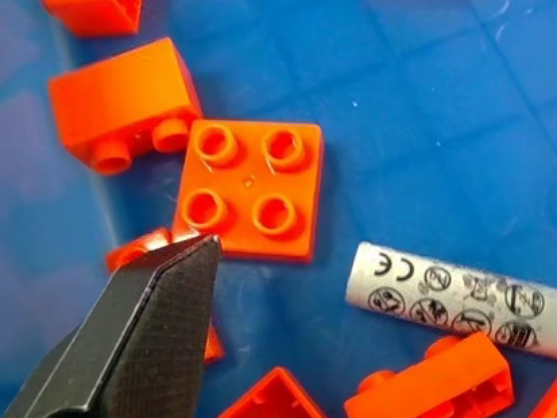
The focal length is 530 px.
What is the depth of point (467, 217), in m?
0.130
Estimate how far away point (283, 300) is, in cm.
12.5
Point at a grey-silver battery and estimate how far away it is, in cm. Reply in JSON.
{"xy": [463, 301], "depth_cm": 11.4}
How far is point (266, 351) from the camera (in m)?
0.121
